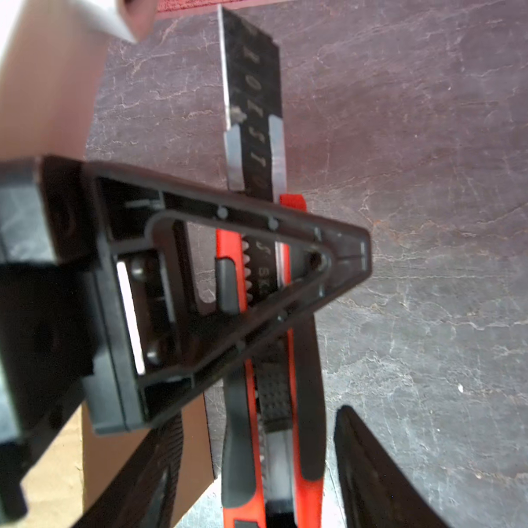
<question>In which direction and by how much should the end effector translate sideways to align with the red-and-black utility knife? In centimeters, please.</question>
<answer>right 0.8 cm</answer>
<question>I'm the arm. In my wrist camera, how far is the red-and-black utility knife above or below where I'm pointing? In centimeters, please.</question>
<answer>down 1.0 cm</answer>
